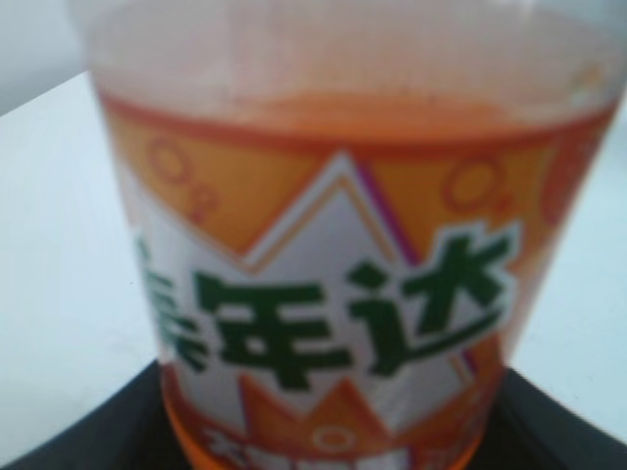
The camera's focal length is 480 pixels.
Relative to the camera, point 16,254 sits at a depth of twenty-six centimetres.
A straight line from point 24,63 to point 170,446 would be forty-five centimetres long.
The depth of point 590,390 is twenty centimetres.
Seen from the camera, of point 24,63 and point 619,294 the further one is point 24,63.
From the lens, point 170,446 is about nine centimetres away.
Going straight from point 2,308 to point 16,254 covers four centimetres.
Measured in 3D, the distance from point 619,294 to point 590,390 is seven centimetres.
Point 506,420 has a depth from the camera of eight centimetres.
